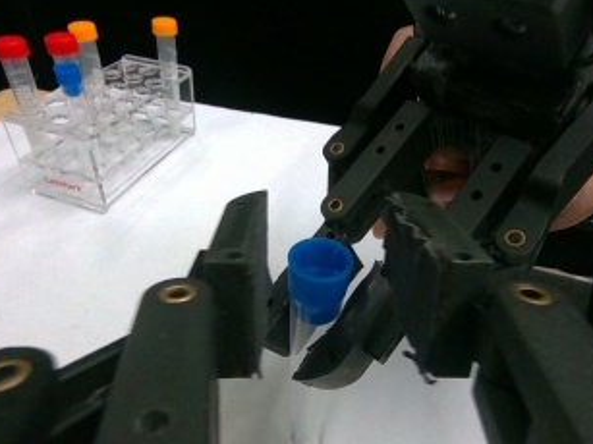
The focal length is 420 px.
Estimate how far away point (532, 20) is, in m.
0.111
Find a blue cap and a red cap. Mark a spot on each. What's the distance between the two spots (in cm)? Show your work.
Blue cap: pixel (321, 261), depth ~ 11.6 cm
Red cap: pixel (8, 45), depth ~ 28.9 cm
Offset in the image plane ~ 24.2 cm
Depth offset = 28.9 - 11.6 = 17.3 cm
Distance = sqrt(offset in the image plane**2 + depth offset**2) = sqrt(24.2**2 + 17.3**2) = 29.7 cm
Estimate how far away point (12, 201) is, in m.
0.351
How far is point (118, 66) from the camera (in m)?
0.420
